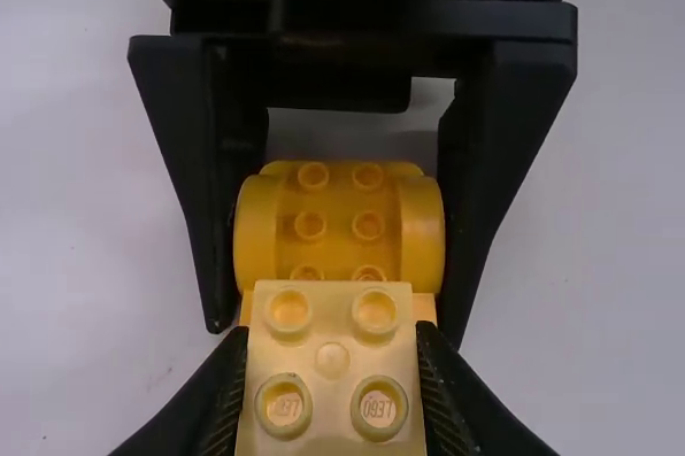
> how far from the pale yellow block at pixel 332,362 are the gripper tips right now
0.009 m
